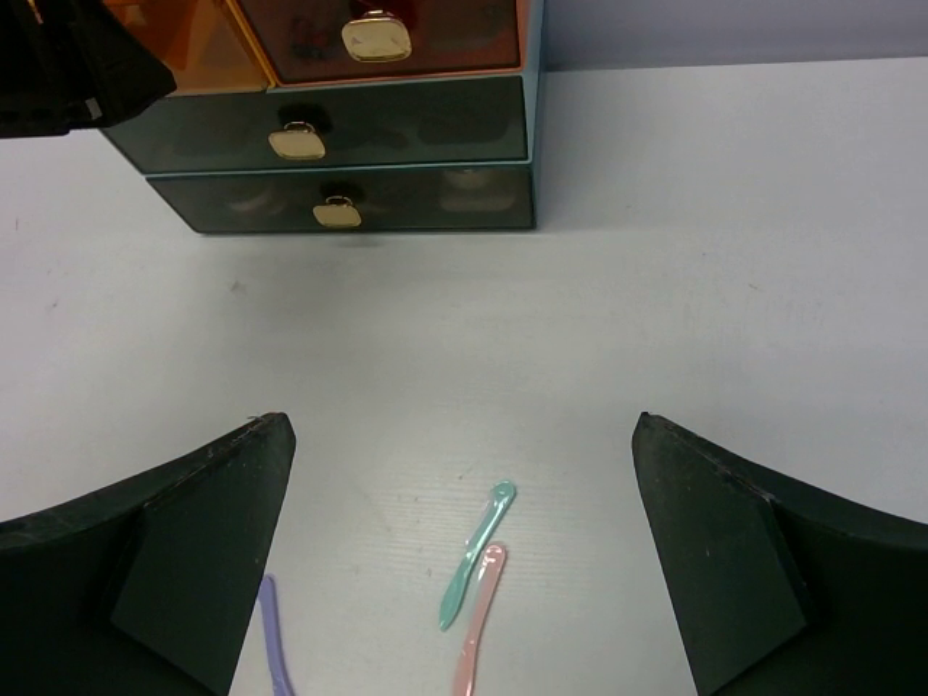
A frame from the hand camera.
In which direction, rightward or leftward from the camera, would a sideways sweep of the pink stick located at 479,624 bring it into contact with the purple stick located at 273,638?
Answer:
leftward
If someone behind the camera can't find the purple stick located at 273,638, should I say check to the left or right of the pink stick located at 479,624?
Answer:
left
